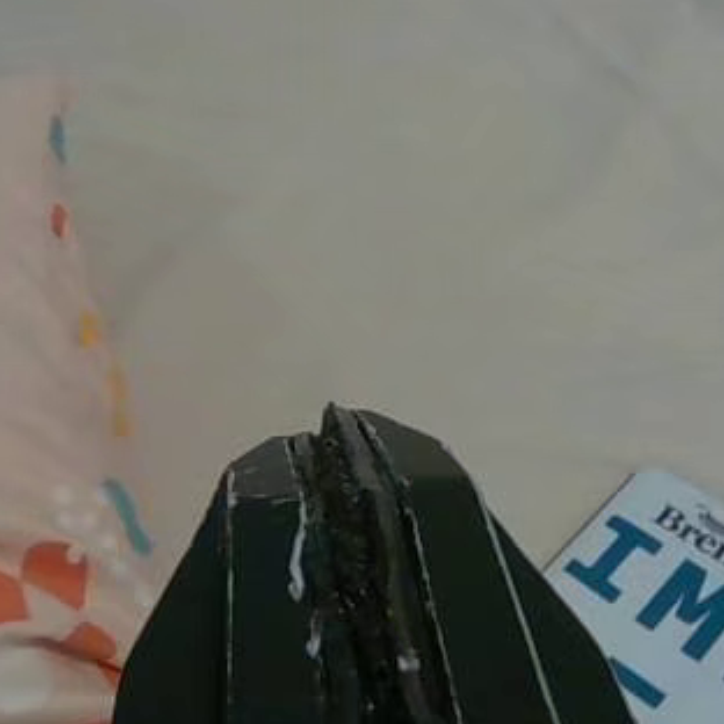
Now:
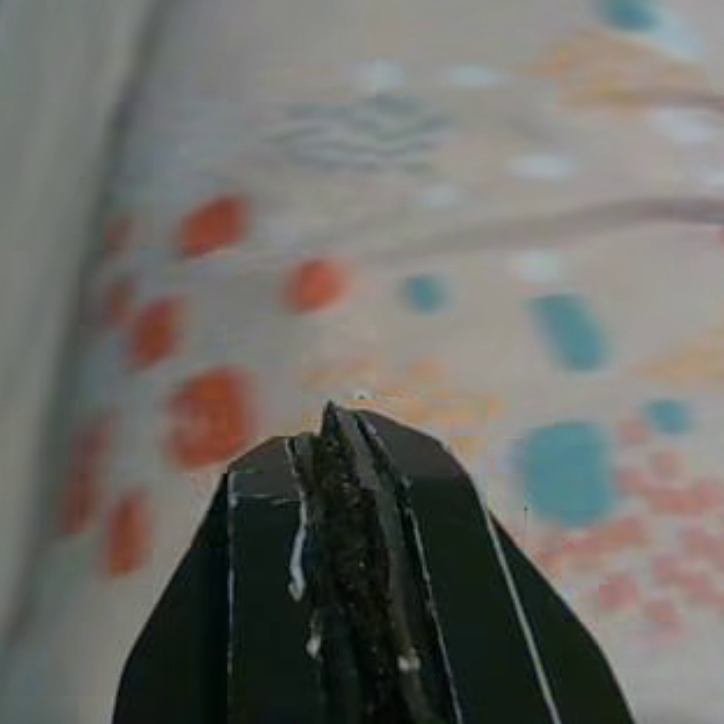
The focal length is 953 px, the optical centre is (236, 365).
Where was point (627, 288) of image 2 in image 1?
out of view
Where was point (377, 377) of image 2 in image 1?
out of view
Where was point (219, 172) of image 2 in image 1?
out of view
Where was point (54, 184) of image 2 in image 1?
out of view
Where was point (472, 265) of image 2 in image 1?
out of view
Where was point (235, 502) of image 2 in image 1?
on the gripper
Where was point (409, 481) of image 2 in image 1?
on the gripper
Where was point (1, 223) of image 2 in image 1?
out of view
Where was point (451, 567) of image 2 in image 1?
on the gripper
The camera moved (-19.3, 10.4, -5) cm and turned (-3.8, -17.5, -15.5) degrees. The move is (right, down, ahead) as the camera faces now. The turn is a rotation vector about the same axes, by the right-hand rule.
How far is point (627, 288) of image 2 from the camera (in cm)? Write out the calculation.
In image 1: out of view, so can't triangulate
Depth: about 28.7 cm
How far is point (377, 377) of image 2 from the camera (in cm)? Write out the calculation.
In image 1: out of view, so can't triangulate
Depth: about 27.6 cm
